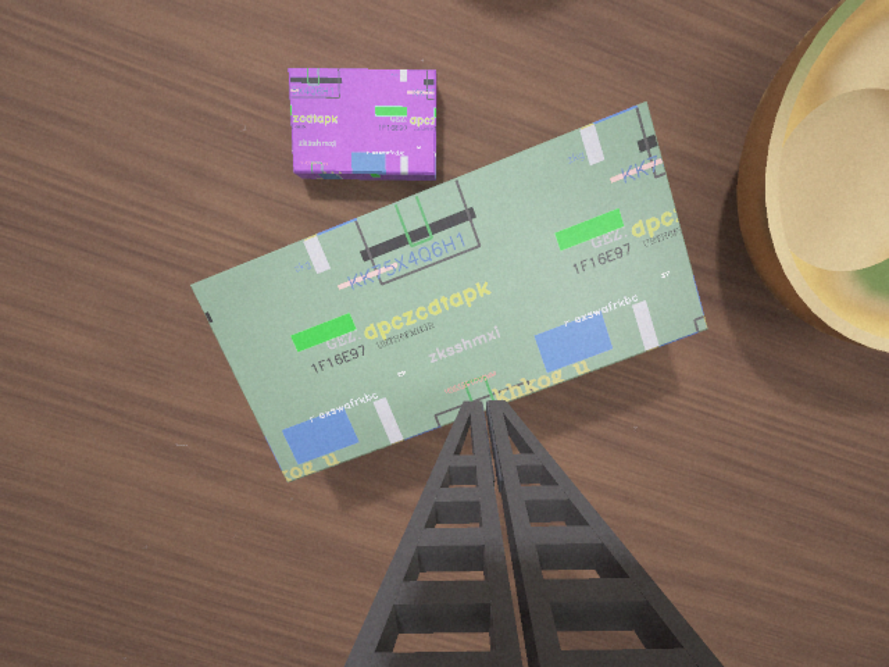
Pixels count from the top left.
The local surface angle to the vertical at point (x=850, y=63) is 60°.
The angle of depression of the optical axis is 81°.
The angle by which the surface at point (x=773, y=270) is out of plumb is 5°.
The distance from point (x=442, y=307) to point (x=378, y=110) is 7.8 cm.
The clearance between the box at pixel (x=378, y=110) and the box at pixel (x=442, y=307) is 0.9 cm.
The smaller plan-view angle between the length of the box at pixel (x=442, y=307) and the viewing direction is 71°.
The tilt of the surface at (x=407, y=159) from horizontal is 0°.
